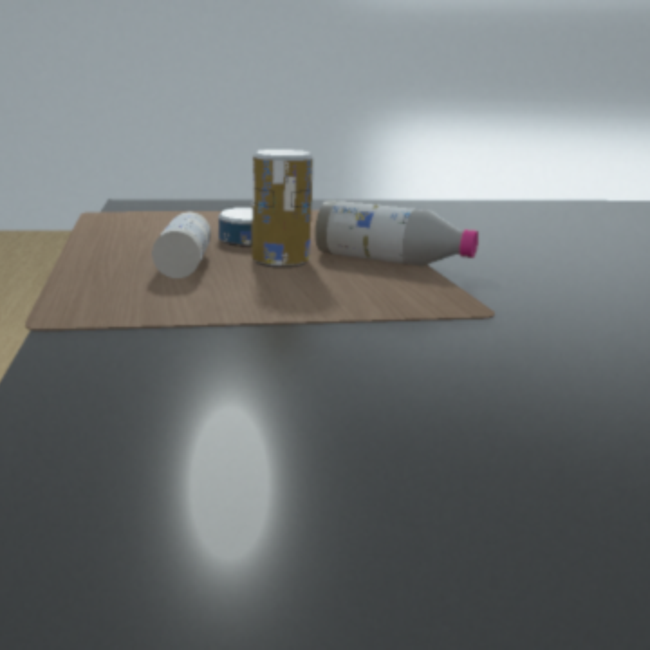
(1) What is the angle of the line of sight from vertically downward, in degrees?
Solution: 71
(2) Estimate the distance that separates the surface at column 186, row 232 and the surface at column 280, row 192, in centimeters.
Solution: 11
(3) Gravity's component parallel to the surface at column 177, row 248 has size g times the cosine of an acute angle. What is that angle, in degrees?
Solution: 0
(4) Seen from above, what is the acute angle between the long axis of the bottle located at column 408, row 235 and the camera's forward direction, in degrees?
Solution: 67
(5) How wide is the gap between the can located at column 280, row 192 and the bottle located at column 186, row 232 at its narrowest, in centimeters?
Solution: 5
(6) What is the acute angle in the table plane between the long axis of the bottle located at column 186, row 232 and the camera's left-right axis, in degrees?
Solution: 88
